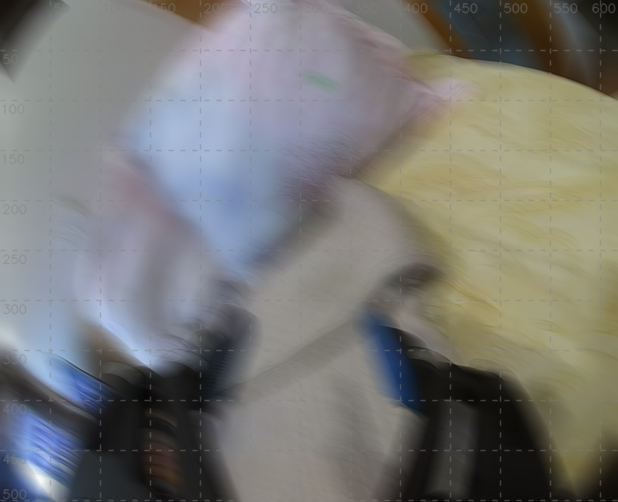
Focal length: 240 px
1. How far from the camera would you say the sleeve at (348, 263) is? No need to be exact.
~23 centimeters.
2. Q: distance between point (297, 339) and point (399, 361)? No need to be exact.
~18 centimeters.
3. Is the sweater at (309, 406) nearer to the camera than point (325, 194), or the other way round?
The sweater at (309, 406).
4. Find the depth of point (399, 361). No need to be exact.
~7 centimeters.
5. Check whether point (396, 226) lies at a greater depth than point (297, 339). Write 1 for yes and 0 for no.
0
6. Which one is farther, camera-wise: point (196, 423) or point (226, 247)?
Point (226, 247).
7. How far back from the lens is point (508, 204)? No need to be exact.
~14 centimeters.
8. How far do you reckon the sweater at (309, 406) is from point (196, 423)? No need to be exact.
~17 centimeters.
